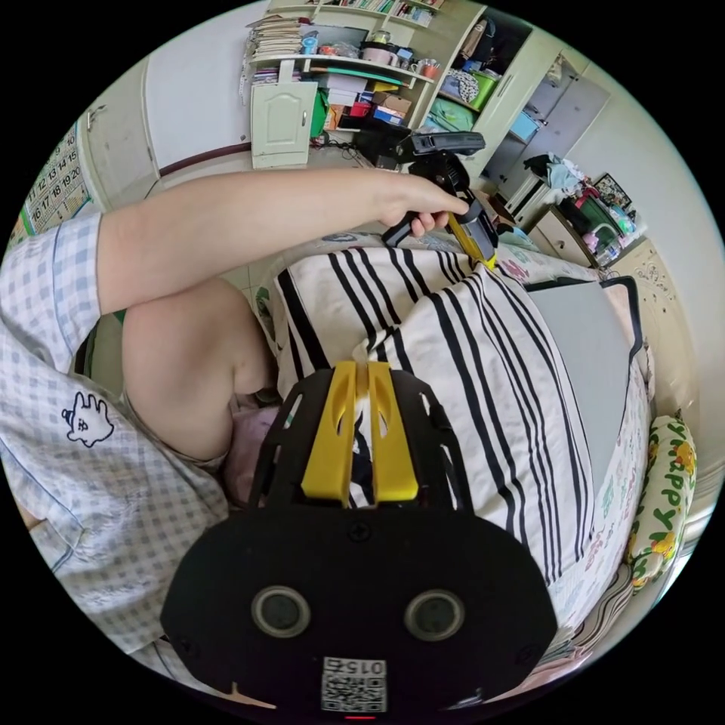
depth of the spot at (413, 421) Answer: 8.1 cm
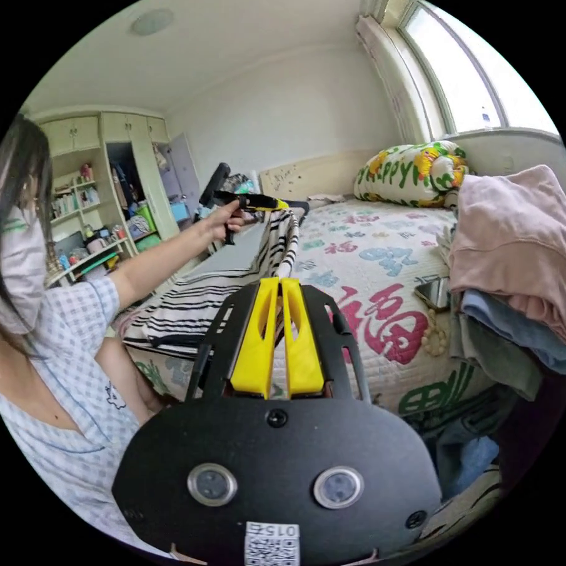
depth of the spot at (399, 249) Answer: 47.8 cm
